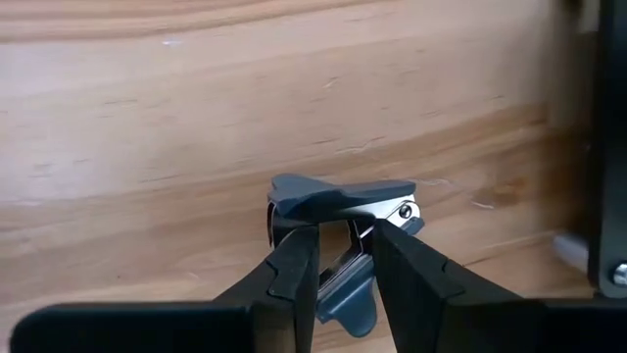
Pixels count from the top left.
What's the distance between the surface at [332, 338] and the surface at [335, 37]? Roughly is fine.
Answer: roughly 11 centimeters
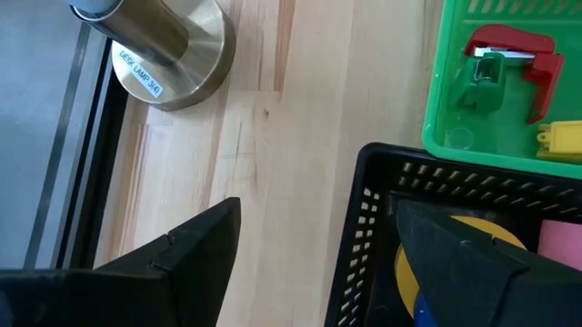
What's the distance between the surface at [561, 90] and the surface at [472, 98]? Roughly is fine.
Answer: roughly 5 centimeters
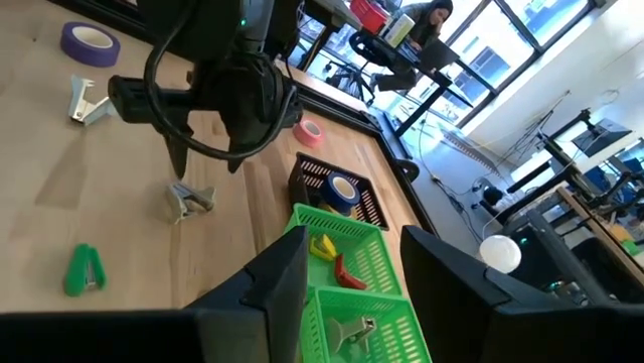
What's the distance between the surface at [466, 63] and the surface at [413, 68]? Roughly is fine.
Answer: roughly 214 centimeters
